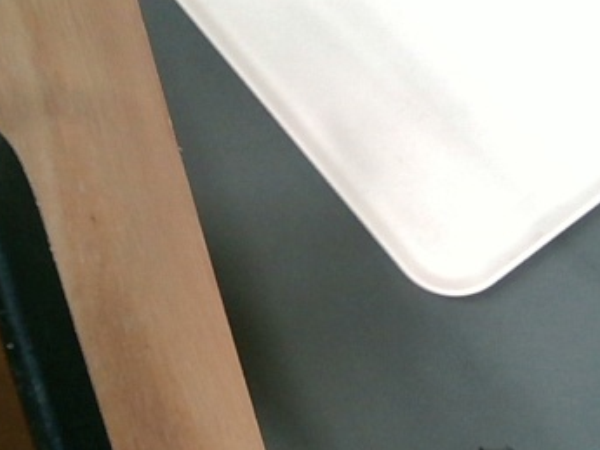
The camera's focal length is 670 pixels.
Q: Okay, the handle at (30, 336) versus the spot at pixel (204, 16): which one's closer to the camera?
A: the handle at (30, 336)
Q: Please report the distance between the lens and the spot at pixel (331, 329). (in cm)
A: approx. 41.7 cm
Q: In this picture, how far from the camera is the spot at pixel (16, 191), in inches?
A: approx. 5.0 in
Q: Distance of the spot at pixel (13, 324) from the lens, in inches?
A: approx. 4.7 in
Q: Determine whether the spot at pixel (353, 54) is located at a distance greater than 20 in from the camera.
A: nope
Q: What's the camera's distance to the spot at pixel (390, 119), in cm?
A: approx. 36.8 cm
